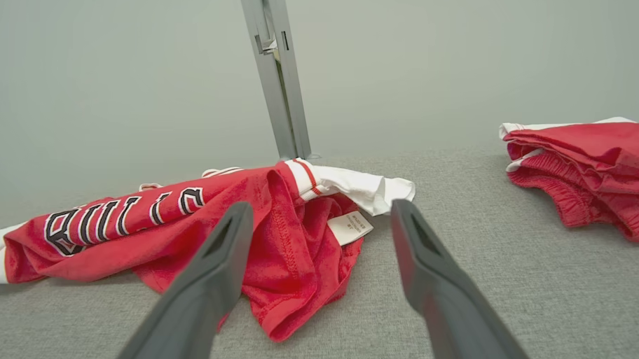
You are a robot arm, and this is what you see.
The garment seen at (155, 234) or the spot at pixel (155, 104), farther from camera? The spot at pixel (155, 104)
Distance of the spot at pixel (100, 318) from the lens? About 25.7 centimetres
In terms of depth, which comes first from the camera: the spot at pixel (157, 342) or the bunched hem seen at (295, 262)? The spot at pixel (157, 342)
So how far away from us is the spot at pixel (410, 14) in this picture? About 62.9 centimetres
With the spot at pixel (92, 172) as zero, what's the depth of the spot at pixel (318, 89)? About -14.9 centimetres
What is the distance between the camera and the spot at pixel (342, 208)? About 30.7 centimetres
